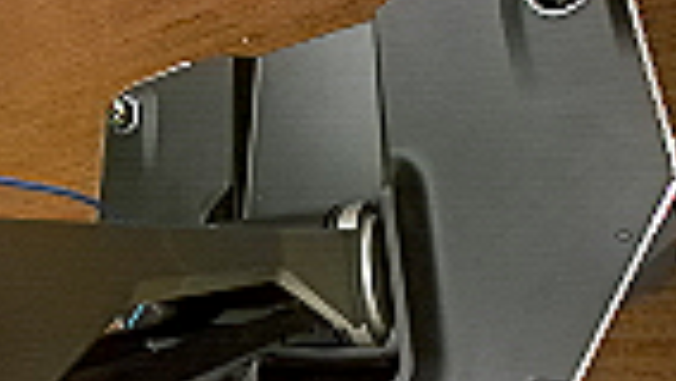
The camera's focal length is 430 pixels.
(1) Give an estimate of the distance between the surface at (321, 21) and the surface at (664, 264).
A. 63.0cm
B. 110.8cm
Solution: A
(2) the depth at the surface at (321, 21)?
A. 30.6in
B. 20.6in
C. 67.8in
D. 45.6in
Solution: A
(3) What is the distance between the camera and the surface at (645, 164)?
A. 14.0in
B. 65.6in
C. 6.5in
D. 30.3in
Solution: A
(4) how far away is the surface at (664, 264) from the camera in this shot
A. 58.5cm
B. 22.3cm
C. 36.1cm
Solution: C
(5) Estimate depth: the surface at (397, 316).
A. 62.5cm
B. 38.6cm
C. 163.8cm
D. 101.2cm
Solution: B
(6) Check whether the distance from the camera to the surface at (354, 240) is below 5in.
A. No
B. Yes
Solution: A
